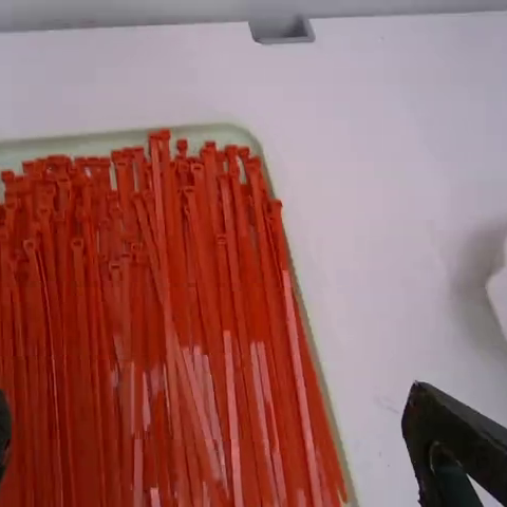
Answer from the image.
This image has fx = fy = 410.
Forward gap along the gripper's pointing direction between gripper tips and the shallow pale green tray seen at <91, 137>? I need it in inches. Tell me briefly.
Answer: Estimated 10.8 inches.
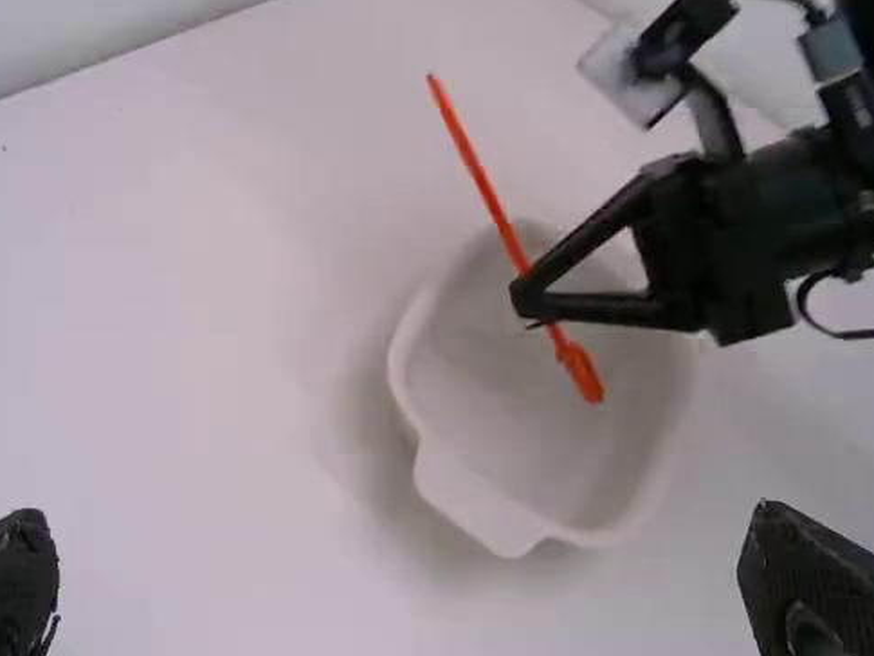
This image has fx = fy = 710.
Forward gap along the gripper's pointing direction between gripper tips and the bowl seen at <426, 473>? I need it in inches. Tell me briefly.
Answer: Estimated 6.0 inches.
